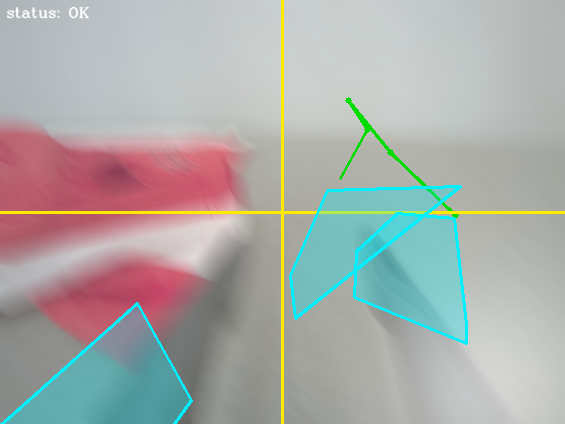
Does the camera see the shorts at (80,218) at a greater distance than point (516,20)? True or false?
false

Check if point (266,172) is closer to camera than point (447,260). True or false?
false

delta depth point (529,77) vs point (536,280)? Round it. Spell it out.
twenty-four centimetres

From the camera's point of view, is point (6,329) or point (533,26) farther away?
point (533,26)

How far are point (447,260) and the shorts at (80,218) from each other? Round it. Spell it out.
twenty-two centimetres

